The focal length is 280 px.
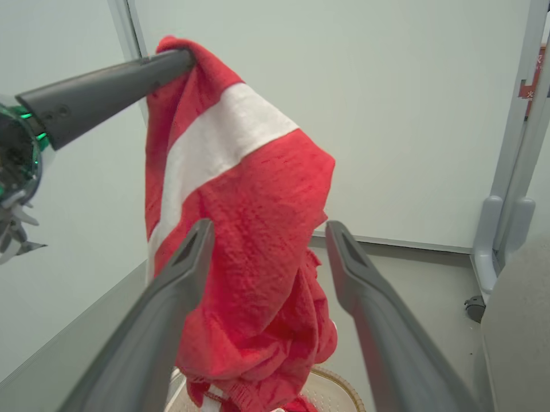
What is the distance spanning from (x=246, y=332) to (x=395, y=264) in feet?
2.642

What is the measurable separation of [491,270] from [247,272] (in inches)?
30.44

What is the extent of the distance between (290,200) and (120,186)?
0.765m

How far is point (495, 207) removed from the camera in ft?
2.285

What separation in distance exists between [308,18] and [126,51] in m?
0.491

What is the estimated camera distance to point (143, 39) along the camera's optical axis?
0.813m

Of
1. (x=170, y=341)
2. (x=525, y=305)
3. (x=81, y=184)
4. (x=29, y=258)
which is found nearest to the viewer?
(x=170, y=341)

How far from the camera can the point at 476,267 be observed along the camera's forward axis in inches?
28.23

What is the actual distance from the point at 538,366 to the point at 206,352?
38.2 centimetres

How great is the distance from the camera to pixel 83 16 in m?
0.620

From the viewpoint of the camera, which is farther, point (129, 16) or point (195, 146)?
point (129, 16)

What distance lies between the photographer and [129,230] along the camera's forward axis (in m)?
0.814

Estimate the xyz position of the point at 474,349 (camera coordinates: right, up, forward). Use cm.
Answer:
(41.8, -30.2, 60.0)

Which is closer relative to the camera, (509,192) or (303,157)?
(303,157)

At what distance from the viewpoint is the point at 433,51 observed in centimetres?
61.4

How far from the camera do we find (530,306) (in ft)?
1.193

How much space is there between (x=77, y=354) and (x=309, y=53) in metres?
0.968

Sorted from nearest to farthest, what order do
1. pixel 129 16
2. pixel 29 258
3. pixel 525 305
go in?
1. pixel 525 305
2. pixel 29 258
3. pixel 129 16

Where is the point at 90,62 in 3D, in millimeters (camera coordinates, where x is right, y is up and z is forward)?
(-450, 354, 651)

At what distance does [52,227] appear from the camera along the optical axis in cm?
61.0

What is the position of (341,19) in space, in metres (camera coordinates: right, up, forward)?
(0.152, 0.426, 0.641)

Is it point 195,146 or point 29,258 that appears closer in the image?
point 195,146

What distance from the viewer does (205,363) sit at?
0.153 meters
